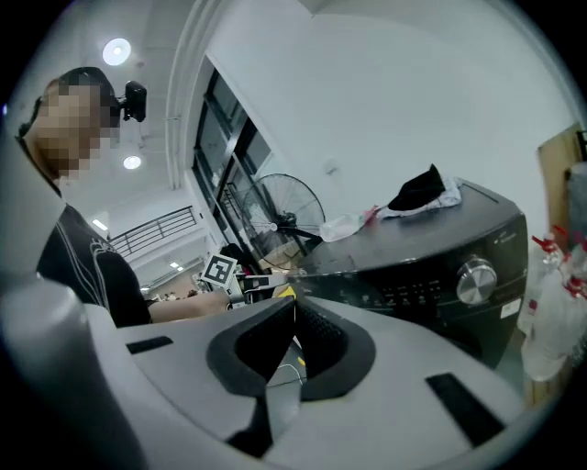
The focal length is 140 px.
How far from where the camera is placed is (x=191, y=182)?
4.061 metres

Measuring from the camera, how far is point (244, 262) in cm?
346.8

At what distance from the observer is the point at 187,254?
426.4 cm

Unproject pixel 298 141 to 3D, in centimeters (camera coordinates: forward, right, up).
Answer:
(105.1, 3.6, 73.7)

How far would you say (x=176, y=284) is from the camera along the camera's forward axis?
3.753 metres

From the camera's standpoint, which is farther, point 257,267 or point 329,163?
point 257,267

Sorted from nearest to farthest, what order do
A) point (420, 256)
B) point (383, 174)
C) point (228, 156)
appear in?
1. point (420, 256)
2. point (383, 174)
3. point (228, 156)

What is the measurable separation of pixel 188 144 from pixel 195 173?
46.80 inches

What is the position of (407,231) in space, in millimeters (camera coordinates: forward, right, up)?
(254, 248, -5)

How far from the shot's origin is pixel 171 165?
11.576ft

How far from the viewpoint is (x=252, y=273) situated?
353.4 cm

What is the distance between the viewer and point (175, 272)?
392.4 cm

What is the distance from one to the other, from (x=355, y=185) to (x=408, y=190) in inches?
21.49

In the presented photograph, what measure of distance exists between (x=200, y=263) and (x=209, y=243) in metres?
0.817

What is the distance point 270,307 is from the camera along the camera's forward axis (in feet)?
0.276

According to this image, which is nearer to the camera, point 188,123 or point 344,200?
point 344,200

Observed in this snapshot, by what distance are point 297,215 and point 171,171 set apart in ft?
17.838

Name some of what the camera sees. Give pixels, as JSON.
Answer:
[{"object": "knob", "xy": [474, 282]}]
